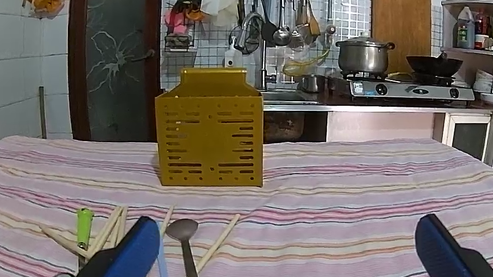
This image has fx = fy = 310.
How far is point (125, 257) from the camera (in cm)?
7.9
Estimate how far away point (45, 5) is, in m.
1.34
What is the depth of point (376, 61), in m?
1.37
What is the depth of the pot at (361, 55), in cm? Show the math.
True size ~ 23.3 cm
Edges: (339, 54), (388, 55)
Size in pixels = sqrt((388 - 339)**2 + (55 - 54)**2) = 49 px
Distance from the camera = focal length * true size / size in pixels = 310 * 23.3 / 49 = 147.4 cm
